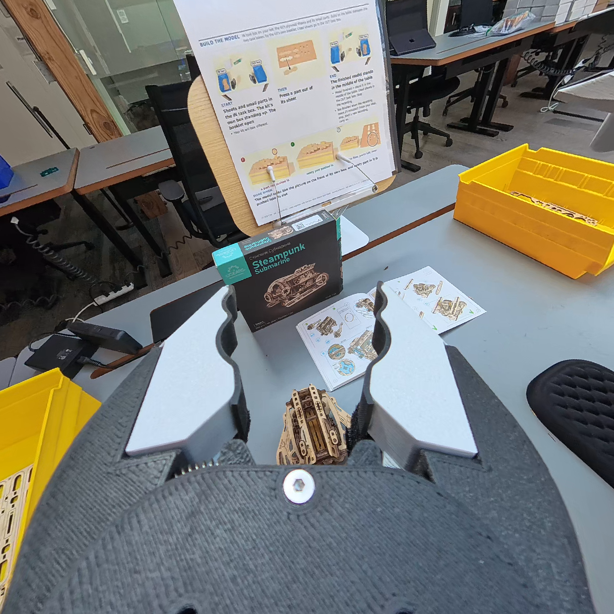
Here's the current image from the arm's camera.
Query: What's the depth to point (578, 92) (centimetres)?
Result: Maybe 18.5 cm.
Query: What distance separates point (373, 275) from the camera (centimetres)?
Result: It's about 54.1 cm away.
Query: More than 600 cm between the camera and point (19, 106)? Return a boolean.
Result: false
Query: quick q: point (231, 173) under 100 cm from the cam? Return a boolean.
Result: true
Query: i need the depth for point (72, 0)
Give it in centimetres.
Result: I'd estimate 250.9 cm.
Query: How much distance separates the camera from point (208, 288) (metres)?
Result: Estimated at 0.586 m.
